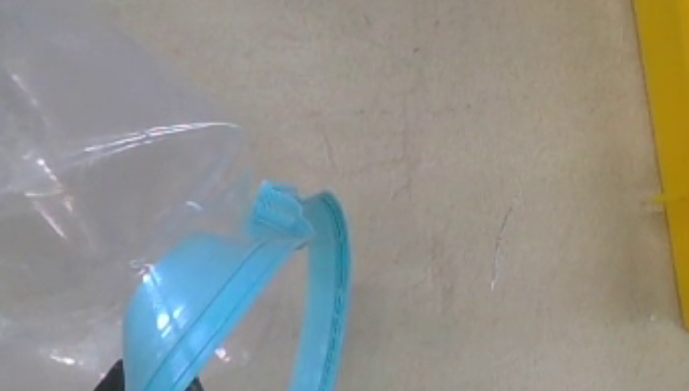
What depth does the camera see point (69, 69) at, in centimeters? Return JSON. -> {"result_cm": 29.9}
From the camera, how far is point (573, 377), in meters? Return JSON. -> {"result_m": 0.315}
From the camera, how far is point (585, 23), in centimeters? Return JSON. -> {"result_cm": 33.1}
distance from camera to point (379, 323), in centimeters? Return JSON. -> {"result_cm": 30.7}
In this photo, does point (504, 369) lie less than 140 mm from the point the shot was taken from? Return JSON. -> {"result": false}
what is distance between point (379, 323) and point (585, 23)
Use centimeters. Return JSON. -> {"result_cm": 13.1}
